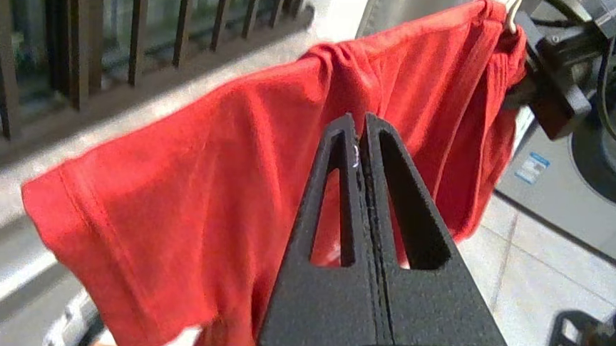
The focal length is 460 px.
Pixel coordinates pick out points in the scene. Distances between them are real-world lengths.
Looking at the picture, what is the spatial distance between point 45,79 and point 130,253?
0.78 meters

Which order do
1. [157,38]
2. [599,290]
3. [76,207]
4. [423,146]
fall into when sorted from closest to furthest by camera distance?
1. [76,207]
2. [423,146]
3. [157,38]
4. [599,290]

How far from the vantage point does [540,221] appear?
1.58 metres

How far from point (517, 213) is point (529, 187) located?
10.8 centimetres

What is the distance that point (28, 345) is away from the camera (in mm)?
819

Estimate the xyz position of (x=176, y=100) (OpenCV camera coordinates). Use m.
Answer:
(-0.285, -0.159, 1.005)

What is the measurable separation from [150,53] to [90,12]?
227 mm

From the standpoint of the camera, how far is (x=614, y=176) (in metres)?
1.37

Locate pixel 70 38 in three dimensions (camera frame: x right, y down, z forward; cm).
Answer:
(-39.9, -22.8, 76.9)

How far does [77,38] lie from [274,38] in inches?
24.19

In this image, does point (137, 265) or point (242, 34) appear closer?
point (137, 265)

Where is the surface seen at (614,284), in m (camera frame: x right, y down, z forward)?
(1.010, 0.366, 1.503)

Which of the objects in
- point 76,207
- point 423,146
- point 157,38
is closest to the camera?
point 76,207

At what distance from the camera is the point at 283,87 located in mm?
195

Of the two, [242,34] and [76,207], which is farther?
[242,34]

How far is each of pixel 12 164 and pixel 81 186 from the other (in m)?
0.72

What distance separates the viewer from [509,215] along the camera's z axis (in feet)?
5.12

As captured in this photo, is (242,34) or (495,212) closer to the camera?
(242,34)

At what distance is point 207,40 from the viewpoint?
112.3 cm

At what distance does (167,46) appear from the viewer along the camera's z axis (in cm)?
103.7

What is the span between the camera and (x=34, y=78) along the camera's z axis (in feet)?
2.65

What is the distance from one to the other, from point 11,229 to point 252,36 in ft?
2.39

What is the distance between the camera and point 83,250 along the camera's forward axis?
0.573ft
